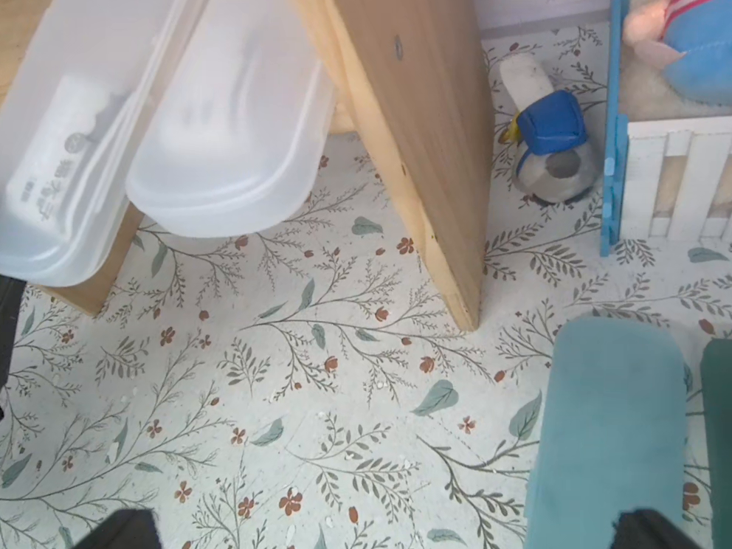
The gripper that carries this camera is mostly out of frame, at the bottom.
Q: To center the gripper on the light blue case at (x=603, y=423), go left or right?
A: right
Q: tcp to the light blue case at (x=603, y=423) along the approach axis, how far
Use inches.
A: 6.5 in
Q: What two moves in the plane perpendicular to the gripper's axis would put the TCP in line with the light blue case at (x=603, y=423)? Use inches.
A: 5.1 in to the right, 5.1 in down
